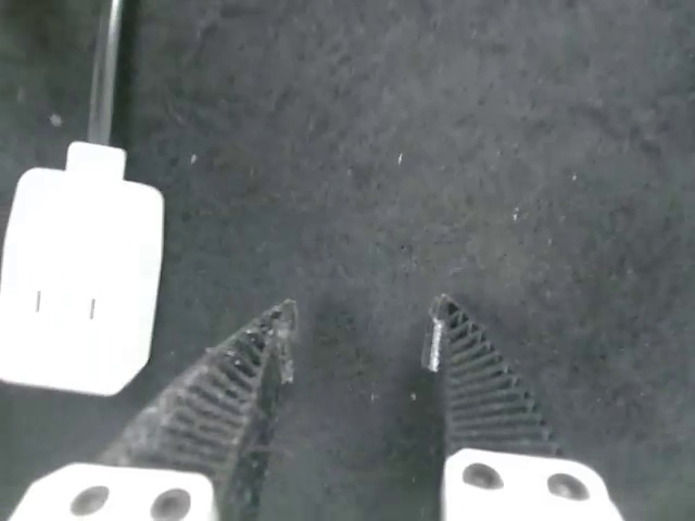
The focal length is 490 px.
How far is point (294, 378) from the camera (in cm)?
13.8
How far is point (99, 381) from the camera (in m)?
0.113
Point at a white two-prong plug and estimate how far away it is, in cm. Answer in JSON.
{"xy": [85, 227], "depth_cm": 11.0}
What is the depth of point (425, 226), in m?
0.134
